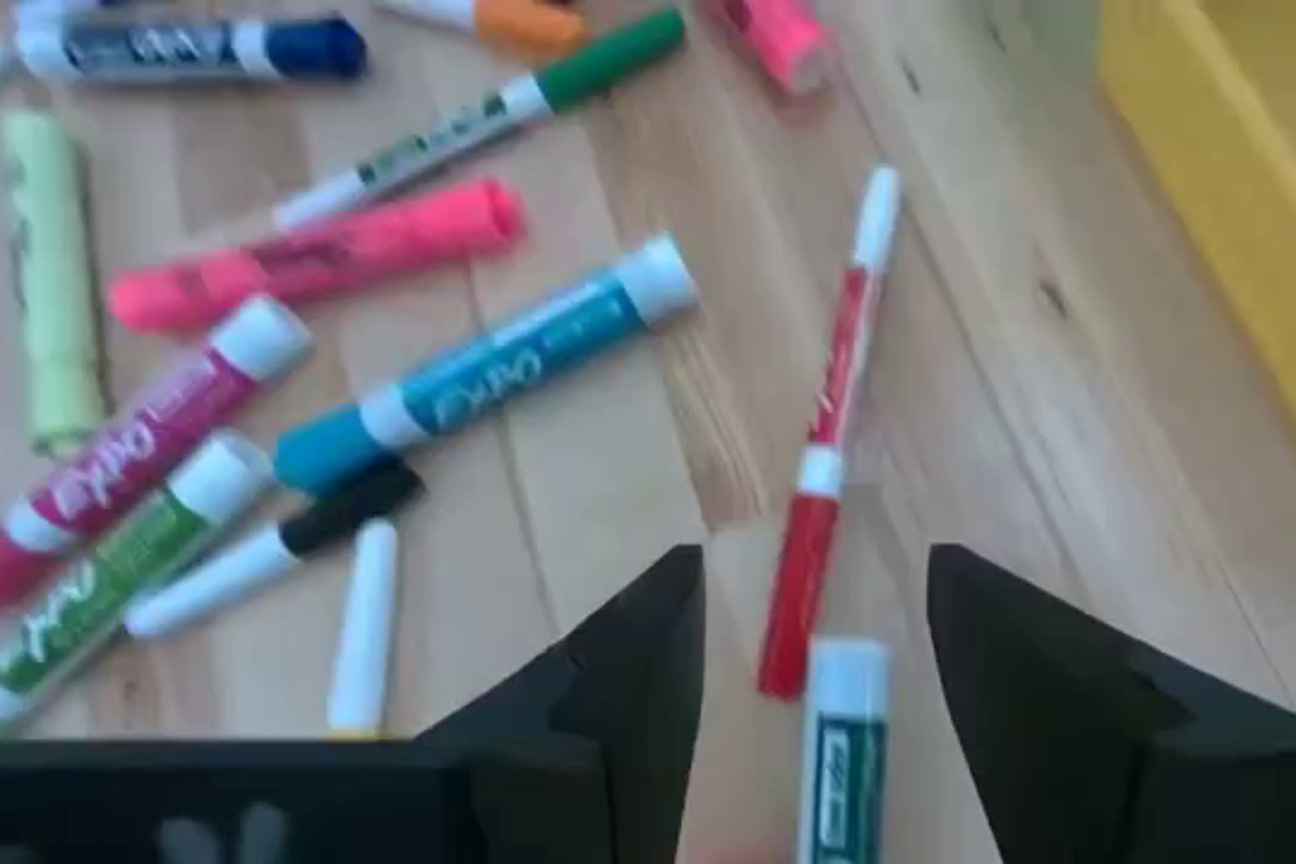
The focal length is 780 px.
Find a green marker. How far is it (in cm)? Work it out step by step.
Position in the image: (219, 481)
Edge pixels: (85, 563), (126, 606)
Size in pixels = √((126 - 85)² + (606 - 563)²) = 59 px
True size ≈ 1.5 cm
Depth = focal length × true size / size in pixels = 780 × 1.5 / 59 = 19.8 cm
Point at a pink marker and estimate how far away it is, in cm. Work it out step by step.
Position in the image: (325, 260)
Edge pixels: (112, 313), (519, 206)
Size in pixels = √((519 - 112)² + (313 - 206)²) = 421 px
True size ≈ 12.4 cm
Depth = focal length × true size / size in pixels = 780 × 12.4 / 421 = 23.0 cm
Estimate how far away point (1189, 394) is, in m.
0.186
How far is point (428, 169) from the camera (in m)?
0.234
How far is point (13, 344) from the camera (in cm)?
24.7
